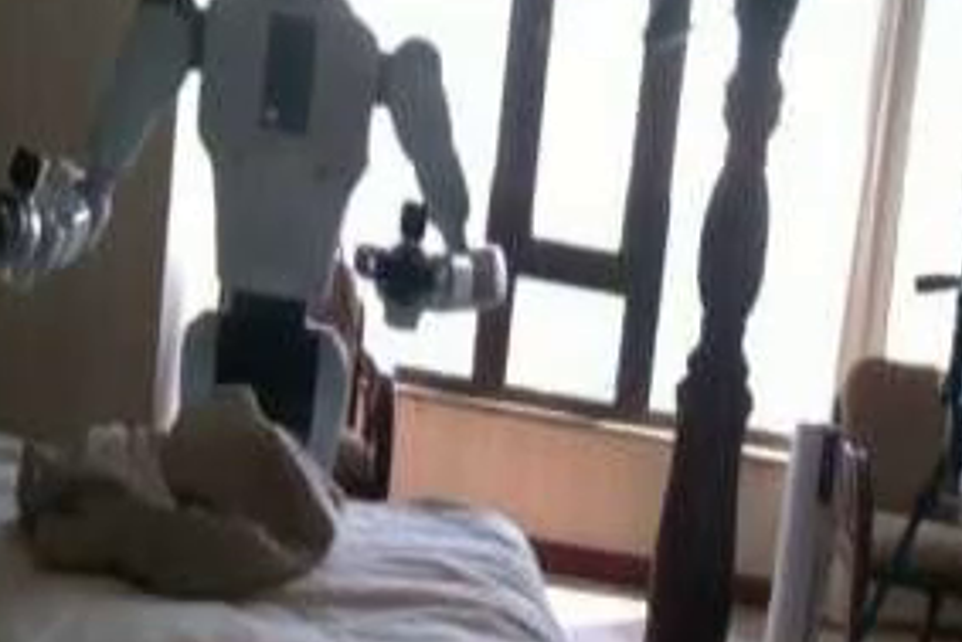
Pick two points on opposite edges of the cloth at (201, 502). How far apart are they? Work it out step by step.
True size ≈ 30.1 cm
Endpoints: (35, 551), (316, 469)
Size in pixels = √((316 - 35)² + (551 - 469)²) = 293 px
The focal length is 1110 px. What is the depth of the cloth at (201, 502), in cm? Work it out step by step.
Depth = focal length · true size / size in pixels = 1110 · 30.1 / 293 = 114.0 cm
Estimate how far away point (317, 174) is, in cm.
179.0
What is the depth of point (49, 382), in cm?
333.2
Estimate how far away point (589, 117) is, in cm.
462.3
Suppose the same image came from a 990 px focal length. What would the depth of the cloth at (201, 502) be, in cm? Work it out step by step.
Depth = focal length · true size / size in pixels = 990 · 30.1 / 293 = 101.7 cm
